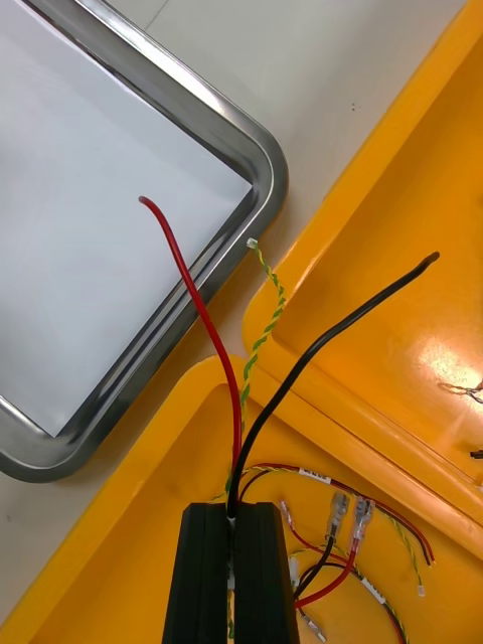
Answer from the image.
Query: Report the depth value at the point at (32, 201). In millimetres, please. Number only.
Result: 256
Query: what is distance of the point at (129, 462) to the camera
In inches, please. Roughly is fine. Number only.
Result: 8
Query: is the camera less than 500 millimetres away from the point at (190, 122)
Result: yes
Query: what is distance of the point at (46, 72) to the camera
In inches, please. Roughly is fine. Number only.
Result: 10
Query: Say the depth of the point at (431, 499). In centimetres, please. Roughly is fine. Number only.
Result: 21
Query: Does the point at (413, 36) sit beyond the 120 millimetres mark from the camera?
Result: yes
